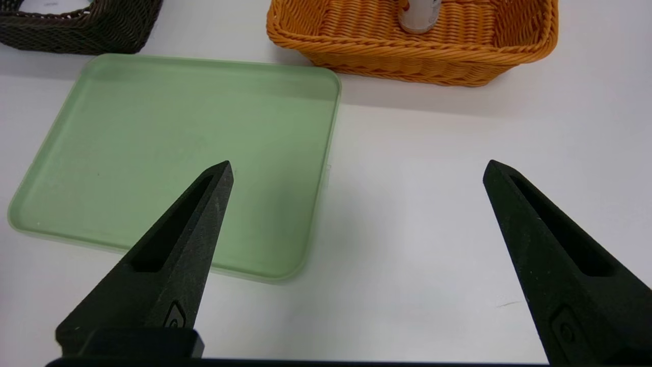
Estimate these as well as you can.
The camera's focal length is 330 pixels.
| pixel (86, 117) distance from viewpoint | 456 mm |
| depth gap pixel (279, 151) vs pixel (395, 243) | 55 mm |
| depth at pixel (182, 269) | 77 mm |
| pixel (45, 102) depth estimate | 478 mm |
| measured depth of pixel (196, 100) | 445 mm |
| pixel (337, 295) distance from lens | 332 mm |
